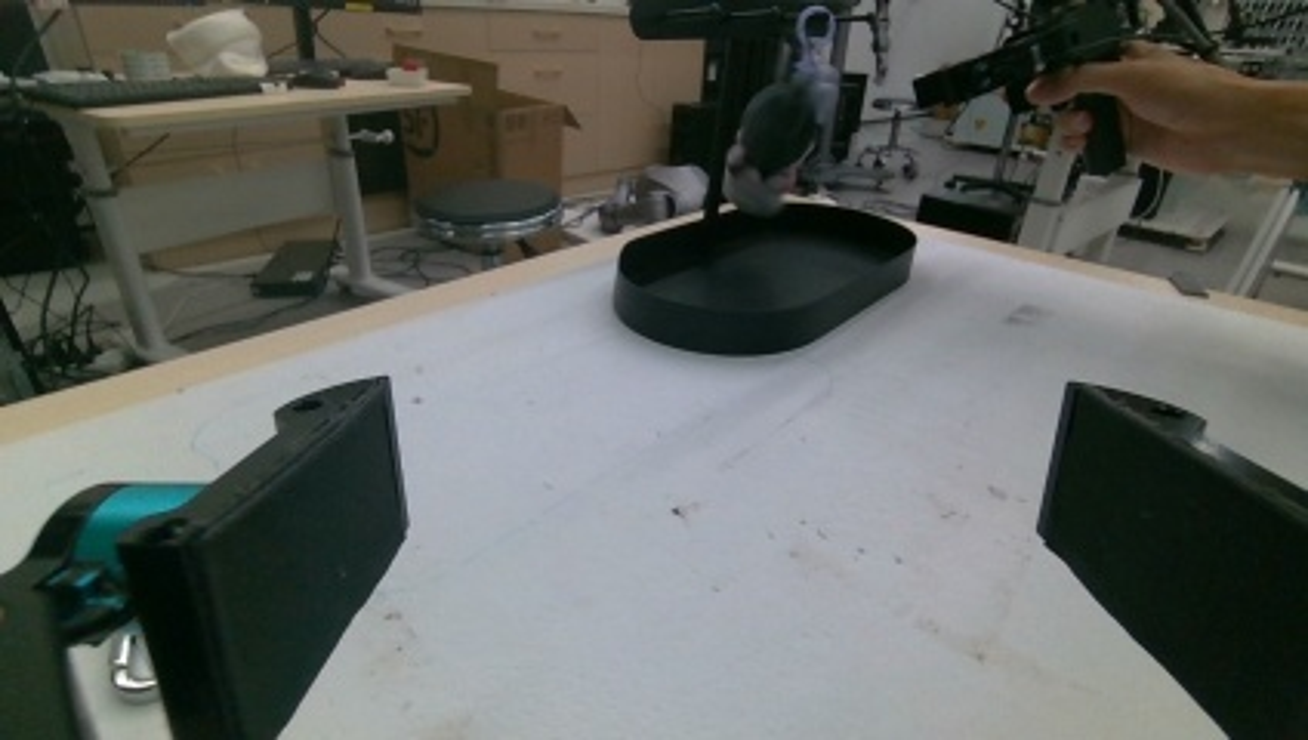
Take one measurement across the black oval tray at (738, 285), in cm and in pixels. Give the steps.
Physical size ≈ 22.2 cm
Edge pixels: (618, 279), (905, 279)
Size in pixels = 905 - 618 = 287 px
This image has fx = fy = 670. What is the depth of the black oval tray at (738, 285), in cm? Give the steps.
Depth = focal length * physical size / size in pixels = 670 * 22.2 / 287 = 51.8 cm
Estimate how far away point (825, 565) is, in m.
0.257
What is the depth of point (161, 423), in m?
0.319
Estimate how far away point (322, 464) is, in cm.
7.0
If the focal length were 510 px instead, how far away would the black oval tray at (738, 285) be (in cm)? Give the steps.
Depth = focal length * physical size / size in pixels = 510 * 22.2 / 287 = 39.4 cm
